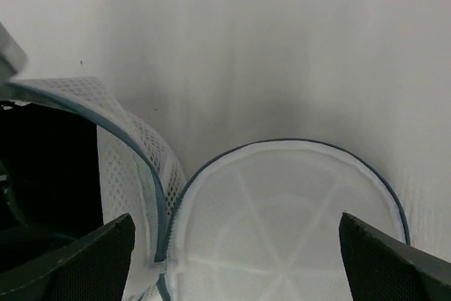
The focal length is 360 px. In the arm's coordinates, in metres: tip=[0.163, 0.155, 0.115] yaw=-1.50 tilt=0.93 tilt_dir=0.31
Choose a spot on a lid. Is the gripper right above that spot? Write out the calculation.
Lid: at (255, 278)
Spot straight below the gripper: (272, 209)
Offset right in the picture ~ -0.011 m
Offset up in the picture ~ -0.044 m
Picture right, in the arm's axes = (cos(yaw), sin(yaw)) = (cos(-1.50), sin(-1.50)) = (0.071, -0.997)
Picture up, in the arm's axes = (-sin(yaw), cos(yaw)) = (0.997, 0.071)
Move = offset right * picture right + offset up * picture up = -0.011 * (0.071, -0.997) + (-0.044) * (0.997, 0.071) = (-0.045, 0.008) m
Goal = tip + move = (0.163, 0.155) + (-0.045, 0.008) = (0.118, 0.163) m
Length of the move = sqrt((-0.045)**2 + 0.008**2) = 0.046 m
Lined up (within 0.02 m)? 0.046 >= 0.02, so no
